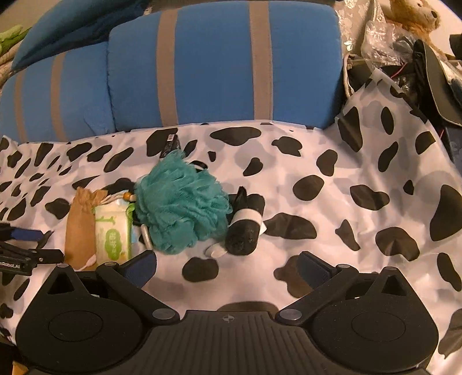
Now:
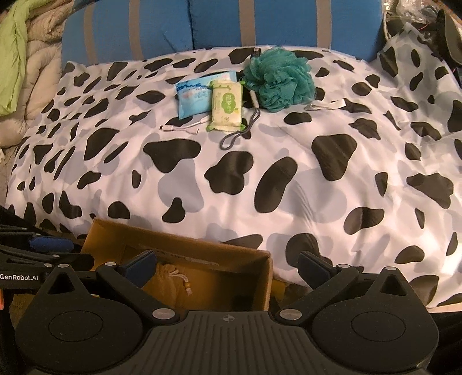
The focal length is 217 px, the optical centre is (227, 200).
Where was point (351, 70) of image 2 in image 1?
[298, 151]
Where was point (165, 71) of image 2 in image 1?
[78, 166]
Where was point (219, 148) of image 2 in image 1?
hidden
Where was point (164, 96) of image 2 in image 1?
[69, 208]
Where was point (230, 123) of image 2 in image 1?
hidden
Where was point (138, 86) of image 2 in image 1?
[50, 187]
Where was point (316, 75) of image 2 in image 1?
[244, 173]
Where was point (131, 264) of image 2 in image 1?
on the gripper
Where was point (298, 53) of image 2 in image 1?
[226, 133]
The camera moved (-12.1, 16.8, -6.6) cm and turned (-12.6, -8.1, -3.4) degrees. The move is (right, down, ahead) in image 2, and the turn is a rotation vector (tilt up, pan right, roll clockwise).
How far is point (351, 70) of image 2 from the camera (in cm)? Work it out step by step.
Match in image 1: (298, 151)
Lens distortion: too large to triangulate
Depth by eye: about 42.0 cm
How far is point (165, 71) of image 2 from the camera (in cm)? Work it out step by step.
Match in image 1: (78, 166)
Lens distortion: too large to triangulate
Depth by eye: about 52.2 cm
